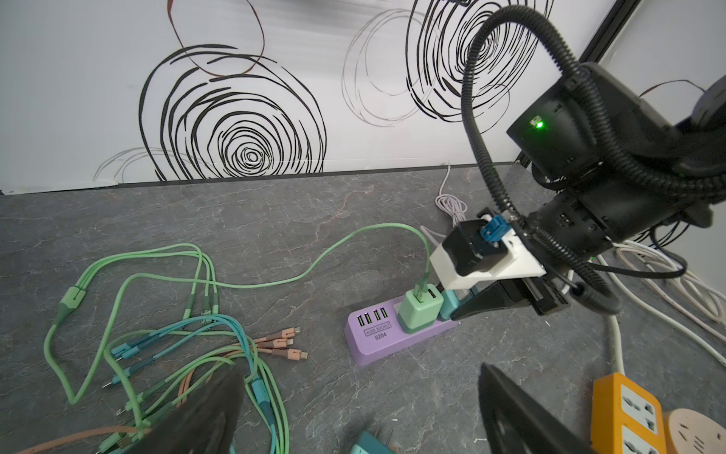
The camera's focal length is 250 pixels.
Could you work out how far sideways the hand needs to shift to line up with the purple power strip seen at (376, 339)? About 2.1 cm right, I think.
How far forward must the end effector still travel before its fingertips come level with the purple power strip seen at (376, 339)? 14.4 cm along the approach axis.
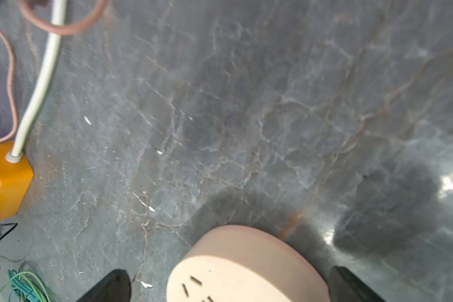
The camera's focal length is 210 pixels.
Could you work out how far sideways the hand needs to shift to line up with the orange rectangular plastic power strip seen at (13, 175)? About 25.1 cm left, I think.
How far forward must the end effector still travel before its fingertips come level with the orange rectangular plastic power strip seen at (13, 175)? 15.6 cm along the approach axis.
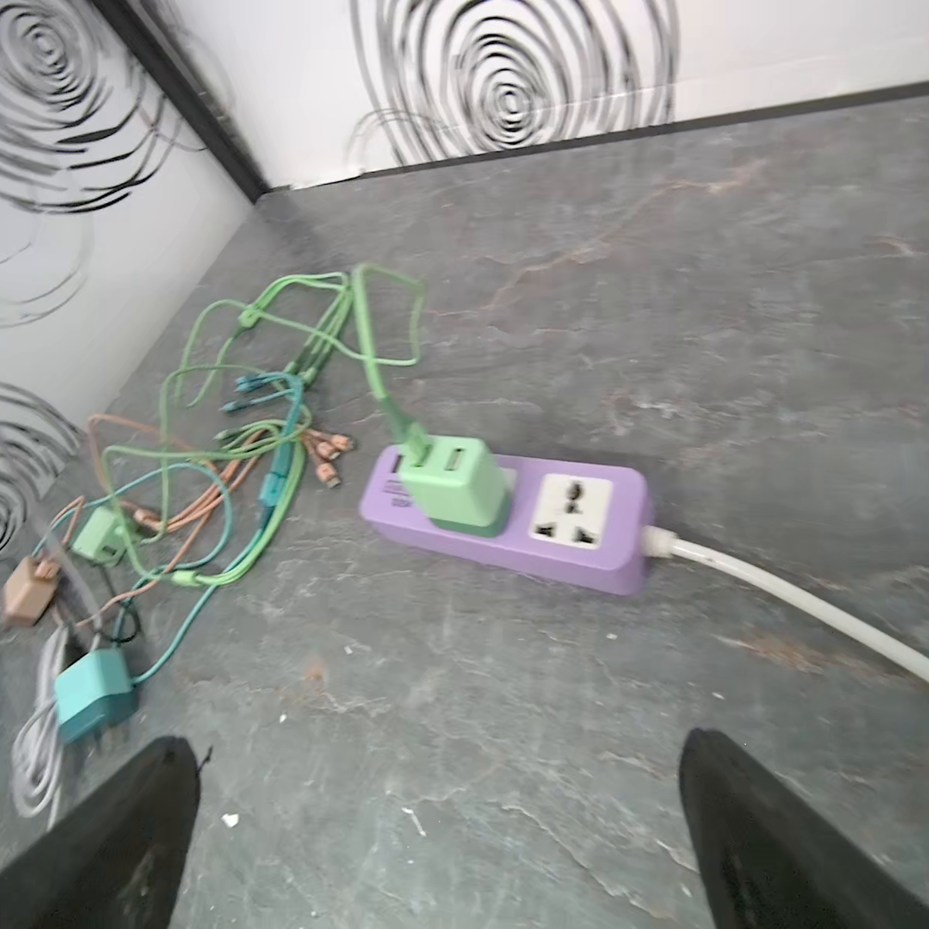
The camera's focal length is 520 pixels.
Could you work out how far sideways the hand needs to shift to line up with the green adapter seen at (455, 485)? About 1.1 cm right, I think.
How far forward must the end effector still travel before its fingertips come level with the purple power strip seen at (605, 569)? 12.3 cm along the approach axis.
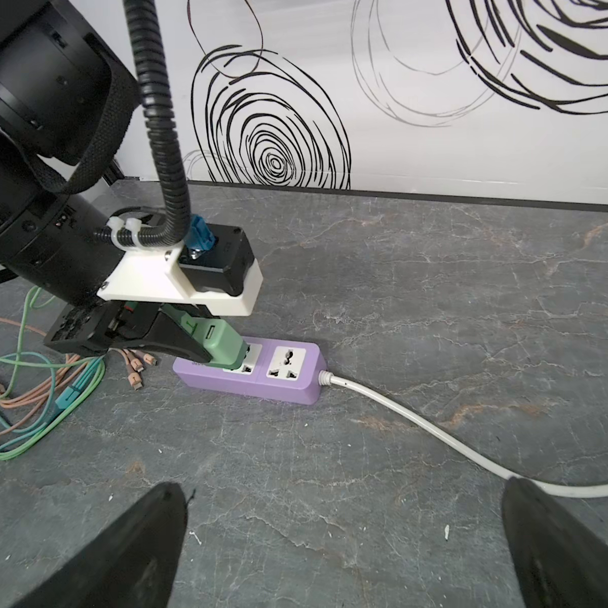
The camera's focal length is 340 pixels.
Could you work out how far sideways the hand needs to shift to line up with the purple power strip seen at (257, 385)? About 8.1 cm left, I think.
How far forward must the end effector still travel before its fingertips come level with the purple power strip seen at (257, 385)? 20.4 cm along the approach axis.
